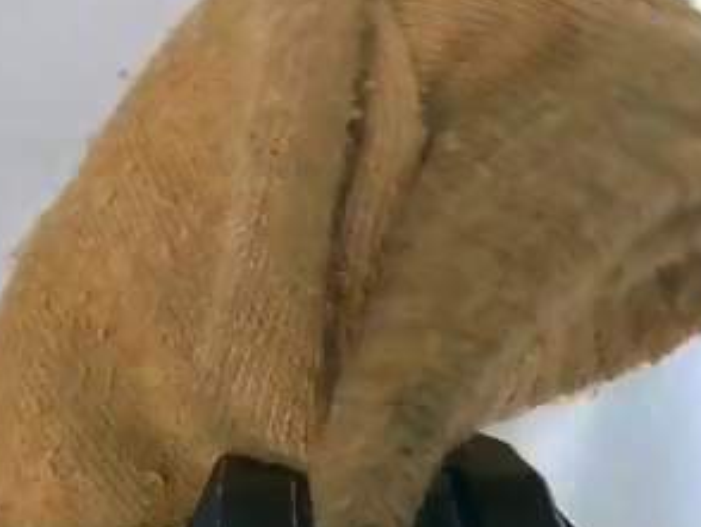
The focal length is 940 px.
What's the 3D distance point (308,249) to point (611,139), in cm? 2.6 cm.
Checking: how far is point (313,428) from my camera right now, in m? 0.079 m.
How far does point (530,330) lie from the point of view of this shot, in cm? 7.5 cm.
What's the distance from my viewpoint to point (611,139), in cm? 7.9 cm.
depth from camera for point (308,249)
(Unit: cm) 8.5 cm.
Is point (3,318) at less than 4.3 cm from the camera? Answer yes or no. No.
